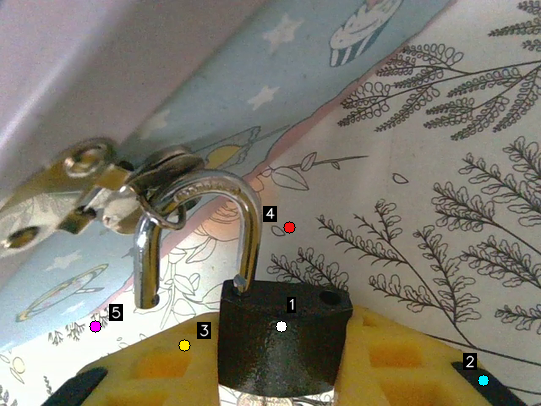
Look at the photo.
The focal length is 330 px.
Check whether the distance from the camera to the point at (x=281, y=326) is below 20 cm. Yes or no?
Yes.

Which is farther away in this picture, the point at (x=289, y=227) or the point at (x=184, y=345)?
point at (x=289, y=227)

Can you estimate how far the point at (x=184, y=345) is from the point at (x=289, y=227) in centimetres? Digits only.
4

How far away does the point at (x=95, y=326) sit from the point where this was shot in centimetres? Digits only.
13

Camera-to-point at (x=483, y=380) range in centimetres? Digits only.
6

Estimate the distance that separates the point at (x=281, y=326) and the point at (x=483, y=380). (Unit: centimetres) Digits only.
4

